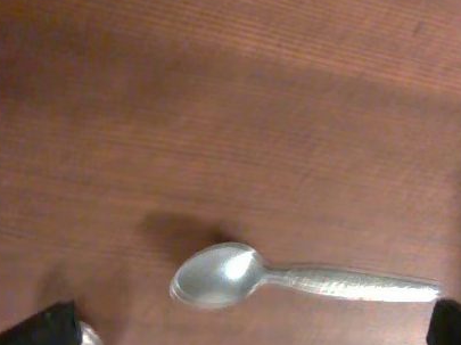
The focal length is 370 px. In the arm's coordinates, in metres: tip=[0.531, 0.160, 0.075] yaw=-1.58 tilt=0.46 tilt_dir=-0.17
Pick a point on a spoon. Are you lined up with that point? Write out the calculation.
Spoon: at (222, 274)
Going straight down, the gripper lands at: (241, 263)
Gap right in the image: about -0.009 m
Gap up in the image: about -0.005 m
Image right, in the arm's axes = (cos(yaw), sin(yaw)) = (cos(-1.58), sin(-1.58)) = (-0.009, -1.000)
Image up, in the arm's axes = (-sin(yaw), cos(yaw)) = (1.000, -0.009)
Move = gap right * image right + gap up * image up = -0.009 * (-0.009, -1.000) + (-0.005) * (1.000, -0.009) = (-0.005, 0.009) m
Target = tip + move = (0.531, 0.160) + (-0.005, 0.009) = (0.526, 0.169) m
Length of the move = sqrt((-0.005)^2 + 0.009^2) = 0.010 m
Lined up (within 0.02 m)? 0.010 < 0.02, so yes
